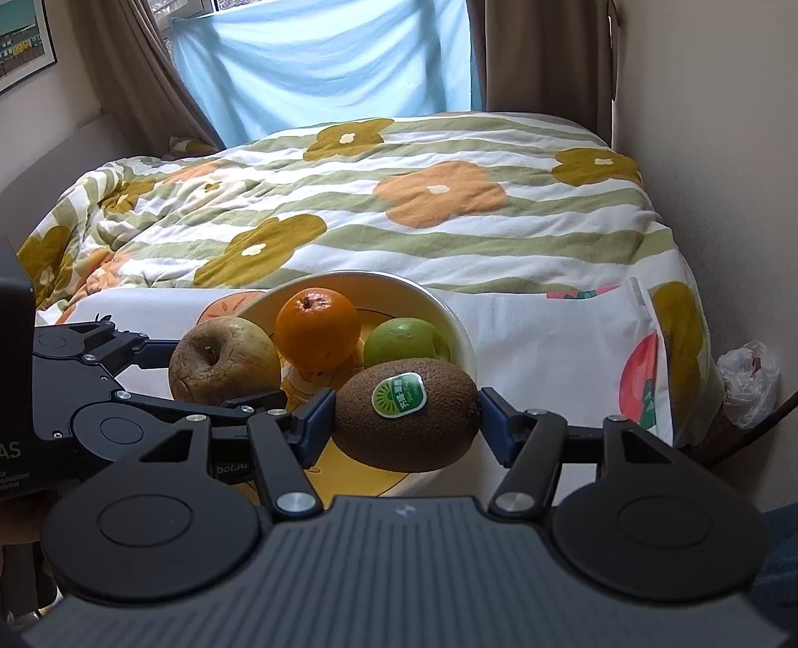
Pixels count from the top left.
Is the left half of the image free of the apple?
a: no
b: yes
a
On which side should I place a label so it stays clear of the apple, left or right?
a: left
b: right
b
